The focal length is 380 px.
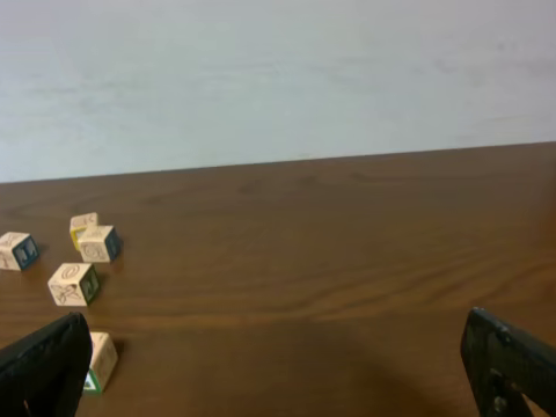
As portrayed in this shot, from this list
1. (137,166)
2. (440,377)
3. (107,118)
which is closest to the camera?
(440,377)

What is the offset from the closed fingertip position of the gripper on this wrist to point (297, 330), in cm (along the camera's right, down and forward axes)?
(1.8, 6.8, 22.2)

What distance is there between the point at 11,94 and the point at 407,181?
0.583m

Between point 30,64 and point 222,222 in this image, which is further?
point 30,64

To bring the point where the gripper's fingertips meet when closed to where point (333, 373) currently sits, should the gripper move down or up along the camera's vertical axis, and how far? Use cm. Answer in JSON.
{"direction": "down", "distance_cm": 8.8}

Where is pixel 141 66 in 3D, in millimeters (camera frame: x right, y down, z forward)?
(-192, -200, 521)

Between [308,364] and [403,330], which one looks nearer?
[308,364]

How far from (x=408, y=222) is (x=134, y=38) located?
43.2 centimetres

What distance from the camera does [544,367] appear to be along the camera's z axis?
0.226 ft

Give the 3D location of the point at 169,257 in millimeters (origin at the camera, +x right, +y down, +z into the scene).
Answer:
(-119, 54, 410)

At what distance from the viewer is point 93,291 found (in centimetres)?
35.8

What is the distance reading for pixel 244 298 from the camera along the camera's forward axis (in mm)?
351

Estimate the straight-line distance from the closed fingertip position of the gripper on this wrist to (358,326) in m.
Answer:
0.244

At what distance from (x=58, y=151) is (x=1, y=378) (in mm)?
595

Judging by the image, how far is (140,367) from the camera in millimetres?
289

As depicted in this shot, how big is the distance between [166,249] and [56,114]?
0.298 metres

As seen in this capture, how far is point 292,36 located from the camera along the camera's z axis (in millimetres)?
525

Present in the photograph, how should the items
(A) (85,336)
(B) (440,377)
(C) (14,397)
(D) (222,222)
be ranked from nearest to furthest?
1. (C) (14,397)
2. (A) (85,336)
3. (B) (440,377)
4. (D) (222,222)

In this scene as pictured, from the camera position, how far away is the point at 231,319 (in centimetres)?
33.0

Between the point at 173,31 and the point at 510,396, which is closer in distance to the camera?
the point at 510,396

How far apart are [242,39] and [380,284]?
375mm

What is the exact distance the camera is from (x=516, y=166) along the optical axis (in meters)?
0.580

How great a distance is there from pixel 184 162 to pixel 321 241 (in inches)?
11.22

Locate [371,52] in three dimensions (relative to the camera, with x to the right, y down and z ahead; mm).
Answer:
(135, -227, 547)

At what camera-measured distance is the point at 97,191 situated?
1.818 feet

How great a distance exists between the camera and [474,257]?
1.284 ft

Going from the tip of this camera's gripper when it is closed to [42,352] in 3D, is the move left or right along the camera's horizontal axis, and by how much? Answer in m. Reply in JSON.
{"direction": "left", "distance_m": 0.046}
